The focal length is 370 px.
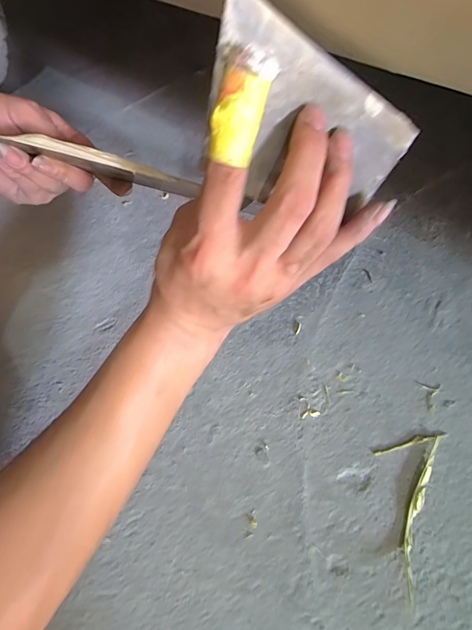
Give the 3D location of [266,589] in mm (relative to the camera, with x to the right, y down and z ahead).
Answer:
(23, 205, 276)

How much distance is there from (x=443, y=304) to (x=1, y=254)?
0.547 metres

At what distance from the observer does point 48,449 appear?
0.219m

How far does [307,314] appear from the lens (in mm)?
403

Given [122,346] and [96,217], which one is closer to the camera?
[122,346]

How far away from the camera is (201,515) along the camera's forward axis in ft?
1.003

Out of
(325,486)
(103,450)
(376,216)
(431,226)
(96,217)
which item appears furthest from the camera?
(96,217)

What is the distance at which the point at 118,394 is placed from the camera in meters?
0.231

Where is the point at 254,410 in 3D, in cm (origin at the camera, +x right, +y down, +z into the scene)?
(1.8, 9.1, 35.2)

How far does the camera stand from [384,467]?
12.46 inches

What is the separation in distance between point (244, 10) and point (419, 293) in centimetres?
33.8

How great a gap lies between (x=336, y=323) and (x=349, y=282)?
2.30 inches

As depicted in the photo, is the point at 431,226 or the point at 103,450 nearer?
the point at 103,450

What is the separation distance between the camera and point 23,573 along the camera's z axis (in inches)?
7.86

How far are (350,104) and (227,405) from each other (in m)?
0.266

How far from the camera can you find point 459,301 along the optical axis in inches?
15.70

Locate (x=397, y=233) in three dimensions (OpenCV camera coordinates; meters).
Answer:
(0.201, -0.102, 0.461)

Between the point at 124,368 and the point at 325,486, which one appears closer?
the point at 124,368

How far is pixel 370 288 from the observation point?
41.6 cm

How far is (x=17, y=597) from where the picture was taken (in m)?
0.196

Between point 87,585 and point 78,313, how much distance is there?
0.262m

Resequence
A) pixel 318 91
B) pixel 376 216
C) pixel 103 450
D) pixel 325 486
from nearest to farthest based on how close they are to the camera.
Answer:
pixel 318 91 → pixel 376 216 → pixel 103 450 → pixel 325 486

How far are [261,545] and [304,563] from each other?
35 mm
